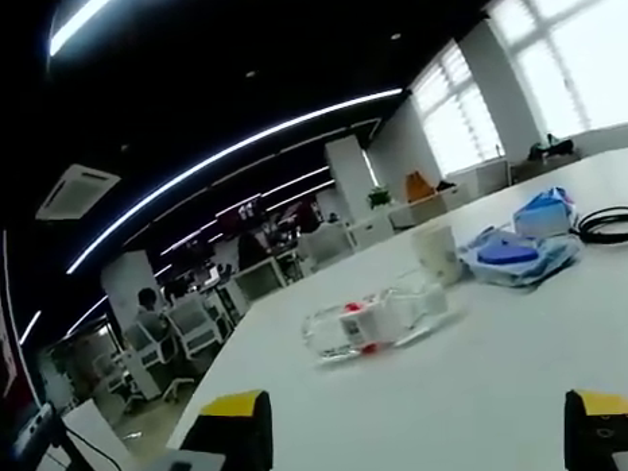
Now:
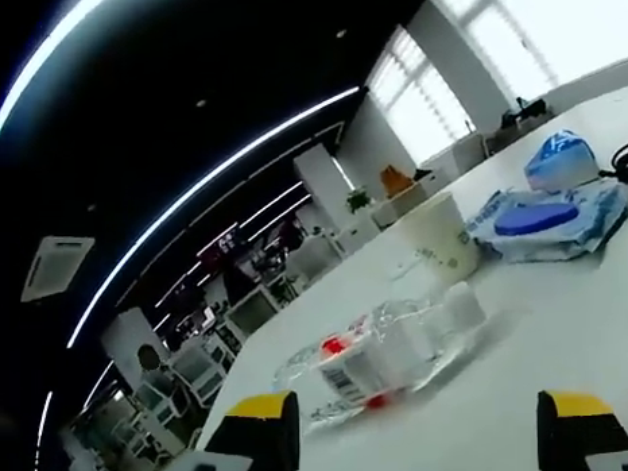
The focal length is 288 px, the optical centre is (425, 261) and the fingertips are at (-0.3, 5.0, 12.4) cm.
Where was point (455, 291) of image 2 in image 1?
[432, 288]
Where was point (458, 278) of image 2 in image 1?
[441, 285]
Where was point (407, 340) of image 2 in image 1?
[397, 313]
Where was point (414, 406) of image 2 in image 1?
[391, 357]
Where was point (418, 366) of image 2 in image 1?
[401, 330]
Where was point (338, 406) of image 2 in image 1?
[345, 348]
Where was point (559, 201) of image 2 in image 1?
[531, 246]
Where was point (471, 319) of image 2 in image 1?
[438, 308]
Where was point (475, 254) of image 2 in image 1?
[458, 270]
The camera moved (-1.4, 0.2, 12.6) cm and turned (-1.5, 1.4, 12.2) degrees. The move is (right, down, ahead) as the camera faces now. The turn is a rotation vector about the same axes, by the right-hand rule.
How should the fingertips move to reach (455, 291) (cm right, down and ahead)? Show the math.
In image 1: (432, 288)
Lens distortion: small
Corrected for the turn = (432, 288) rotated by (1.5, -1.4, -12.2) degrees = (430, 279)
Disparity in x = 430 - 455 = -25 px
Pixels from centre = 430 - 425 = 5 px
Depth = (focal length * move right - pixels from centre * move ahead) / disparity = (288 * (-1.4) - 5 * 12.6) / (-25) = (-403.2 - 63) / (-25) = -466.2 / (-25) = 18.6 cm
Right of the camera = (x - centre x) * depth / focal length = (455 - 425) * 18.6 / 288 = 1.9 cm
Down from the camera = (y - centre y) * depth / focal length = (291 - 261) * 18.6 / 288 = 1.9 cm
From the fingertips = (right, down, depth) - fingertips = (1.9, 1.9, 18.6) - (-0.3, 5.0, 12.4) = (2.2, -3.1, 6.2) cm
Between the fingers? no
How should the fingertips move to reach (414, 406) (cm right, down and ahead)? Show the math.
In image 1: (391, 357)
Lens distortion: too large to triangulate
Depth by eye ≈ 17.6 cm
Right of the camera ≈ -0.8 cm
Down from the camera ≈ 9.8 cm
From the fingertips = (right, down, depth) - fingertips = (-0.8, 9.8, 17.6) - (-0.3, 5.0, 12.4) = (-0.5, 4.8, 5.2) cm
Between the fingers? no
